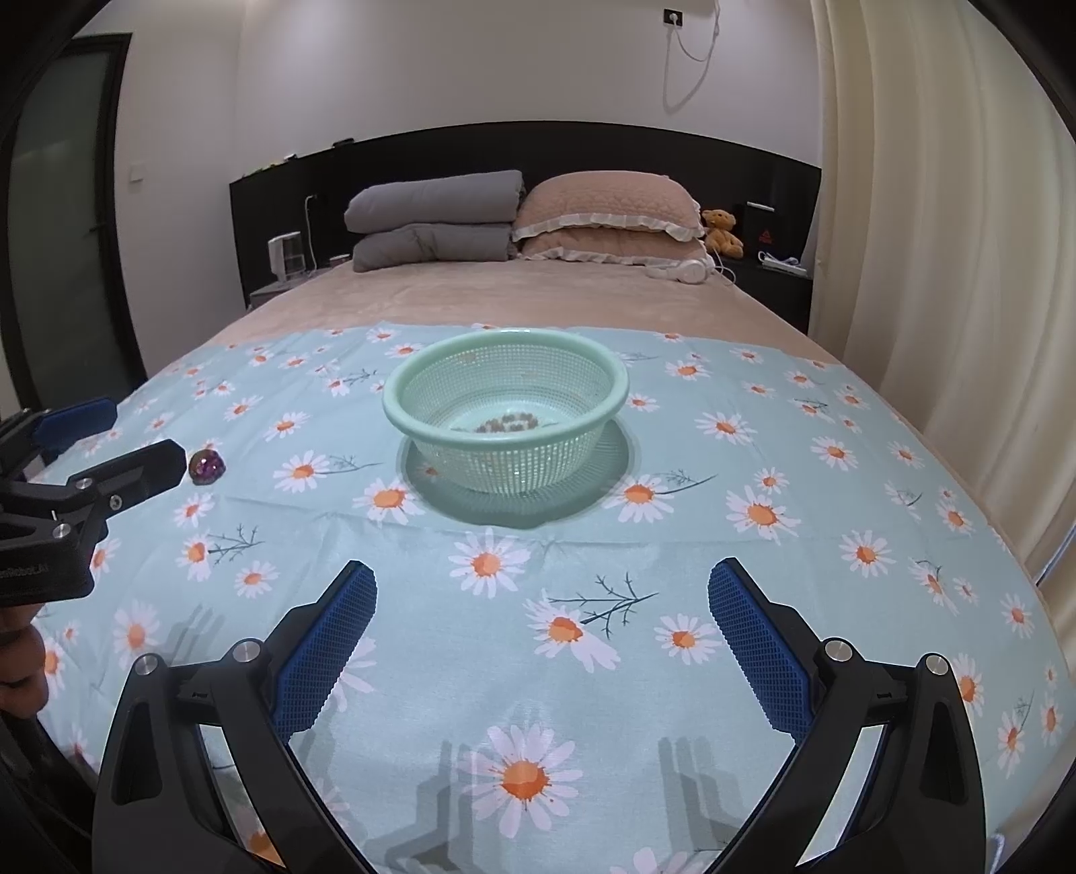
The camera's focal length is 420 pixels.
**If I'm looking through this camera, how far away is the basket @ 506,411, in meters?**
0.431 meters

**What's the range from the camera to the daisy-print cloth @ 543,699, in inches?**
7.5 inches

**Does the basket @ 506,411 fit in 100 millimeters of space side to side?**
nope

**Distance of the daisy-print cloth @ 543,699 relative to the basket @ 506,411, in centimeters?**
29.7 centimeters

